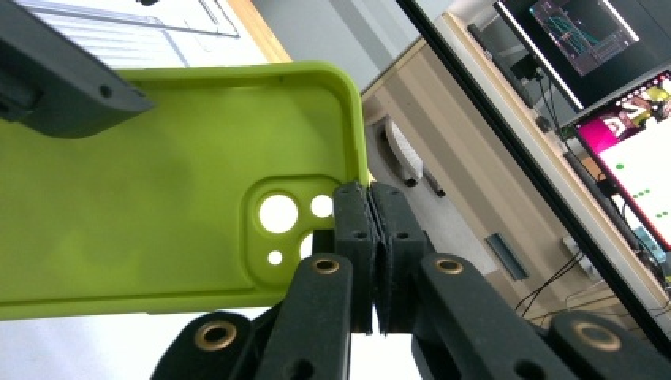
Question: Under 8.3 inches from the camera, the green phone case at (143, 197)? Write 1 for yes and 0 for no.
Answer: 1

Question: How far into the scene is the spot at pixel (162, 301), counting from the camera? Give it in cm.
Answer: 9.2 centimetres

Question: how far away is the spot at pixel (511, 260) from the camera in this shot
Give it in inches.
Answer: 55.0 inches

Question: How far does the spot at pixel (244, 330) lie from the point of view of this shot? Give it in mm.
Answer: 53 millimetres

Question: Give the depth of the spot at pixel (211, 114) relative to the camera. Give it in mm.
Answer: 100 millimetres

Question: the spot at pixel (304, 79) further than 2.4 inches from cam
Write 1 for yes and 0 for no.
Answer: 1

